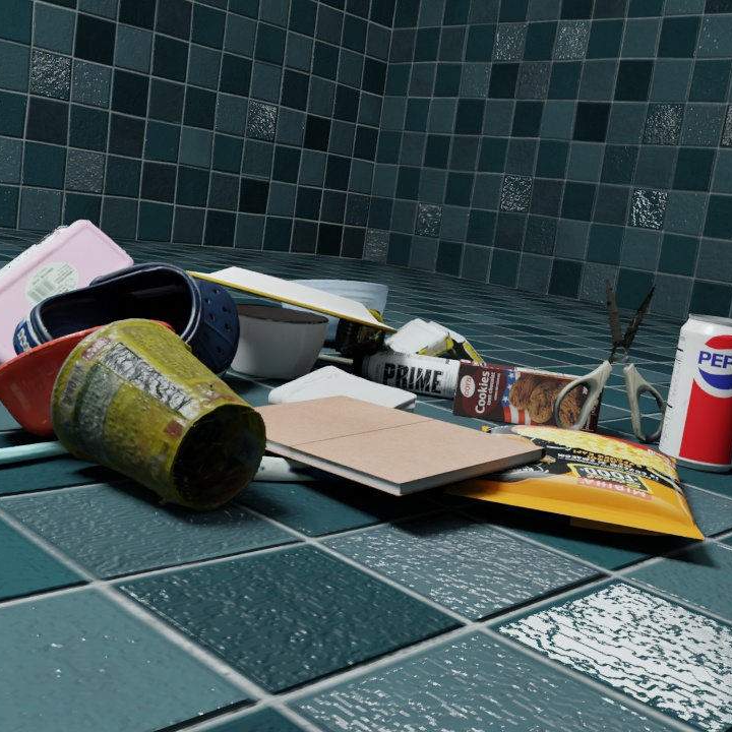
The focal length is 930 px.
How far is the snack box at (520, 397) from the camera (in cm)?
92.3
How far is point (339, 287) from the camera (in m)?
1.22
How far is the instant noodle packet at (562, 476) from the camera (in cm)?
68.2
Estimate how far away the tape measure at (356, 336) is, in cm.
118.9
